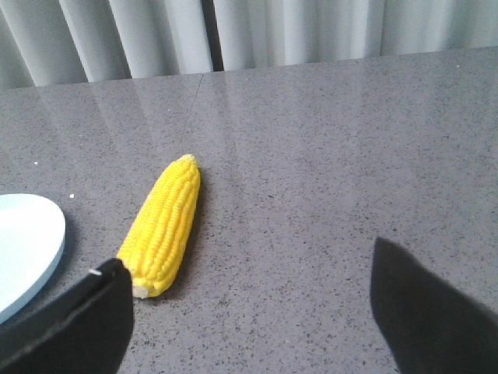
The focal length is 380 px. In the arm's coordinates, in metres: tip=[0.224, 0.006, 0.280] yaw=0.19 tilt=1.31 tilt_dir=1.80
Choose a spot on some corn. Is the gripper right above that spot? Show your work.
Corn: at (151, 252)
Where the gripper would land: below the image
Error right in the image ≈ -0.098 m
Error up in the image ≈ 0.137 m
Image right, in the arm's axes = (cos(yaw), sin(yaw)) = (cos(0.19), sin(0.19)) = (0.982, 0.189)
Image up, in the arm's axes = (-sin(yaw), cos(yaw)) = (-0.189, 0.982)
Move = error right × image right + error up × image up = -0.098 × (0.982, 0.189) + 0.137 × (-0.189, 0.982) = (-0.122, 0.116) m
New position = tip + move = (0.224, 0.006) + (-0.122, 0.116) = (0.102, 0.122) m
Length of the move = √((-0.122)² + 0.116²) = 0.168 m
Lined up (within 0.02 m)? 0.168 ≥ 0.02, so no
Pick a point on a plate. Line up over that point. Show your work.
Plate: at (32, 220)
Where the gripper would land: below the image
Error right in the image ≈ -0.254 m
Error up in the image ≈ 0.228 m
Image right, in the arm's axes = (cos(yaw), sin(yaw)) = (cos(0.19), sin(0.19)) = (0.982, 0.189)
Image up, in the arm's axes = (-sin(yaw), cos(yaw)) = (-0.189, 0.982)
Move = error right × image right + error up × image up = -0.254 × (0.982, 0.189) + 0.228 × (-0.189, 0.982) = (-0.293, 0.176) m
New position = tip + move = (0.224, 0.006) + (-0.293, 0.176) = (-0.069, 0.182) m
Length of the move = √((-0.293)² + 0.176²) = 0.342 m
Lined up before the move (within 0.02 m)? 0.342 ≥ 0.02, so no
